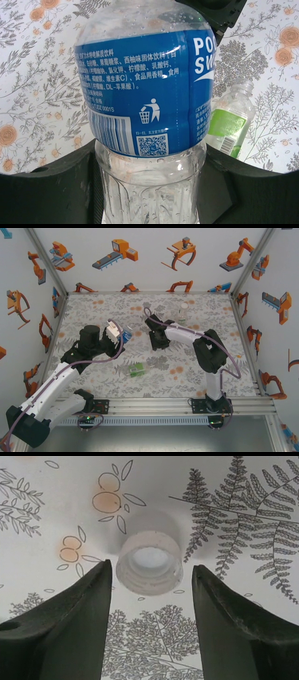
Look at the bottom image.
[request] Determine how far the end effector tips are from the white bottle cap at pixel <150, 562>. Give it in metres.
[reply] It measures 0.003 metres.
